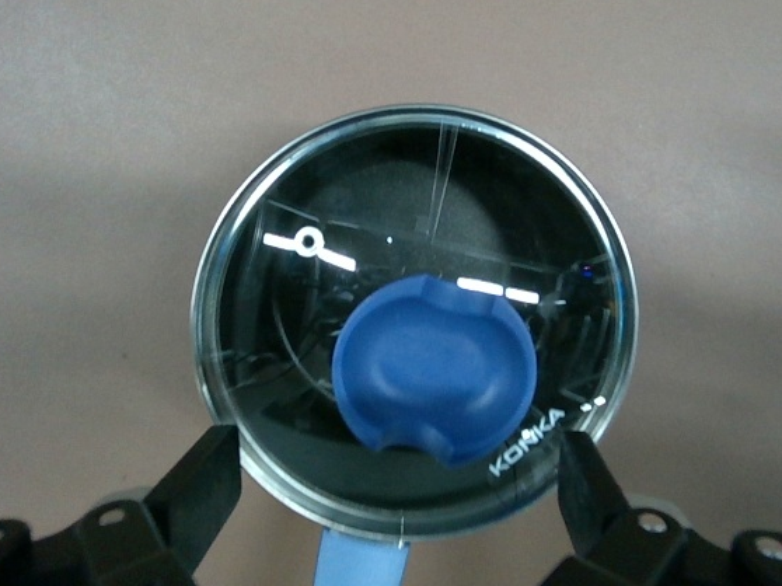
To center the lid @ 506,267 on the gripper's axis, what sideways and vertical motion is required?
43 mm to the right; 50 mm up

How far forward is the lid @ 506,267, measured from the fingertips along where the gripper points?
87 mm

